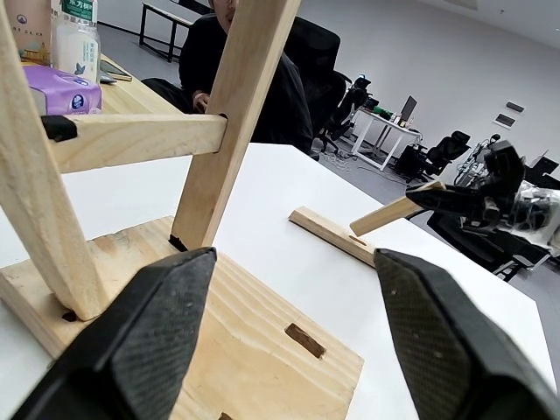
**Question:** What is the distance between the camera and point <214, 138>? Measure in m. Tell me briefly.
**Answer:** The camera sees point <214, 138> at a depth of 0.193 m.

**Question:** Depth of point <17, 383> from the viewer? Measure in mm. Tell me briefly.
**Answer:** Point <17, 383> lies at roughly 148 mm from the camera.

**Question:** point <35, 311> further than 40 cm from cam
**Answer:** no

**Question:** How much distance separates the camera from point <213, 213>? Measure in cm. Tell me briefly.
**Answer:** Seen from the camera, point <213, 213> lies at a depth of 22.4 cm.

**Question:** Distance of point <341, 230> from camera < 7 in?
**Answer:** no

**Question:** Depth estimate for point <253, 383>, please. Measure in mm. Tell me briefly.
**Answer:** In camera coordinates, point <253, 383> has a depth of 179 mm.

